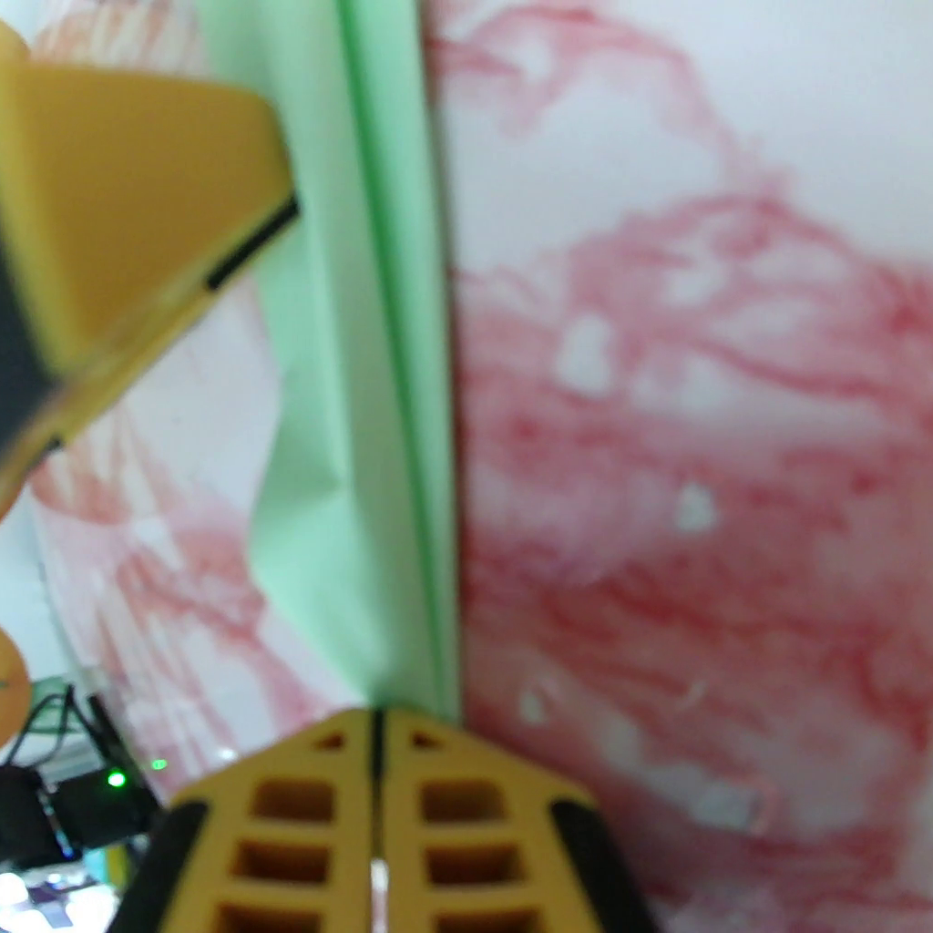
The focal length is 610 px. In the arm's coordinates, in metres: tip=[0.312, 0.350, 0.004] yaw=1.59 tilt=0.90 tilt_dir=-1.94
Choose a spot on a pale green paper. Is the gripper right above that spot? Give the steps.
Pale green paper: at (351, 546)
Spot straight below the gripper: (421, 733)
Gap right in the picture ≈ -0.004 m
Gap up in the picture ≈ 0.036 m
Picture right, in the arm's axes = (cos(yaw), sin(yaw)) = (cos(1.59), sin(1.59)) = (-0.019, 1.000)
Picture up, in the arm's axes = (-sin(yaw), cos(yaw)) = (-1.000, -0.019)
Move = gap right · picture right + gap up · picture up = -0.004 · (-0.019, 1.000) + 0.036 · (-1.000, -0.019) = (-0.036, -0.005) m
Target = tip + move = (0.312, 0.350) + (-0.036, -0.005) = (0.276, 0.345) m
Distance to move = √((-0.036)² + (-0.005)²) = 0.036 m
Lined up (within 0.02 m)? 0.036 ≥ 0.02, so no
